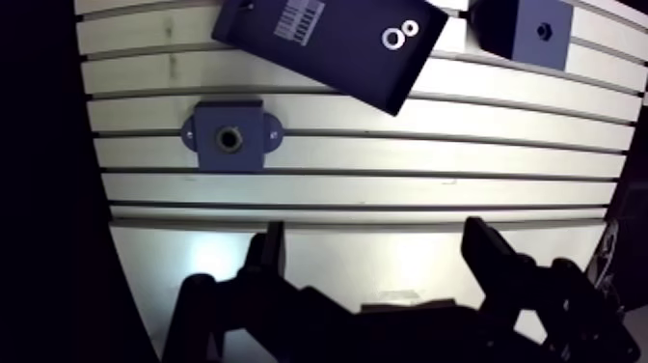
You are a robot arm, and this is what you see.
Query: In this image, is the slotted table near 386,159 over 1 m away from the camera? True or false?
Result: False.
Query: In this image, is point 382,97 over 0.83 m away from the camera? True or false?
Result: False.
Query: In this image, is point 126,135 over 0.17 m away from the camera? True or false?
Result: True.
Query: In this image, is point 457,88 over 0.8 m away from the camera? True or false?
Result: False.
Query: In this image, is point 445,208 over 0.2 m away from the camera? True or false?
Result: True.
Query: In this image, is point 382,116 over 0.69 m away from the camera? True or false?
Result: False.
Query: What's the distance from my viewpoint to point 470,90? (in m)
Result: 0.396 m.
